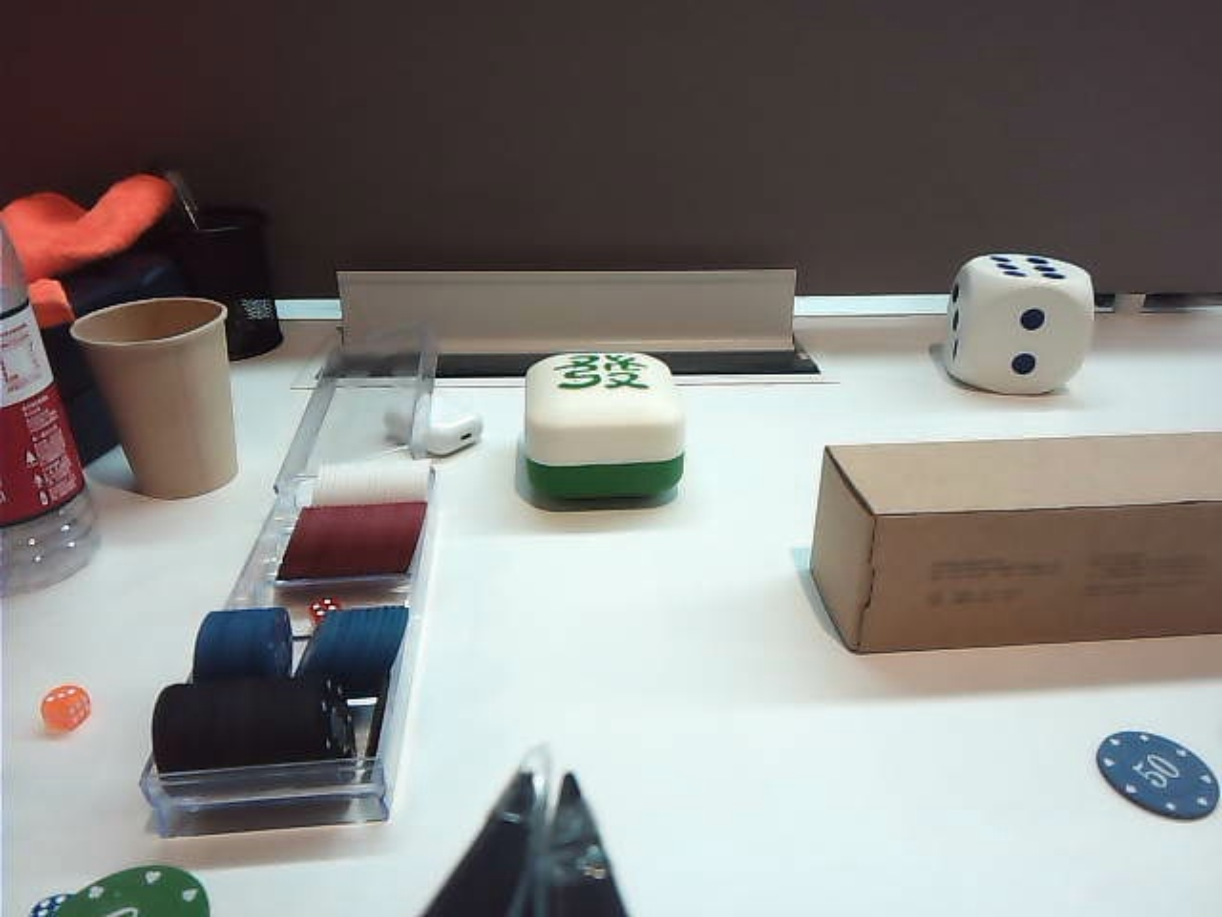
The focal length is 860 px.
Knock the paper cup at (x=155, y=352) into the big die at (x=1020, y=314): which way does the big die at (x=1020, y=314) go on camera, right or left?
Right
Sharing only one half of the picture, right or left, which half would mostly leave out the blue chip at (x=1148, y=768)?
Left
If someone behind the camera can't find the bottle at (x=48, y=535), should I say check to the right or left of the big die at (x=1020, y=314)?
Left
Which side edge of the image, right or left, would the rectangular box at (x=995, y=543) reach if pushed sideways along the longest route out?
Left
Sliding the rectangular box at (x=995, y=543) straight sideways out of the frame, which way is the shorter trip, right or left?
Right
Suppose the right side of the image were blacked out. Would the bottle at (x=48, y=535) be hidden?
No
